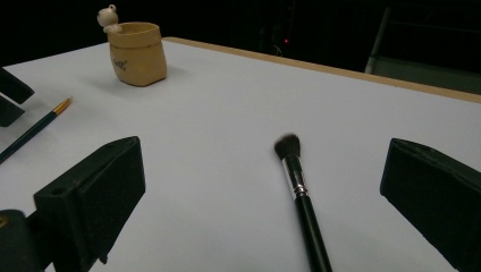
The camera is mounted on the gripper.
If the robot turns its camera a little to the right, does the cup move toward the middle of the view? Answer: no
Rotating the picture 90 degrees counterclockwise, which would sit farther right, the cup or the silver ferrule? Answer: the silver ferrule
To drag a cursor across this photo from the cup to the silver ferrule, which way would you move the mouse, right or left? Answer: right
If you index the photo as a matrix with rows counted from the top, does the cup sit in a later row than the silver ferrule? Answer: no
If a sensor reports each object's distance from the lens in meters, which reading would be lower, the cup or the silver ferrule? Answer: the silver ferrule
If depth is the z coordinate along the optical axis, pointing away from the lens, is the depth of the cup higher than that of the silver ferrule? Answer: yes
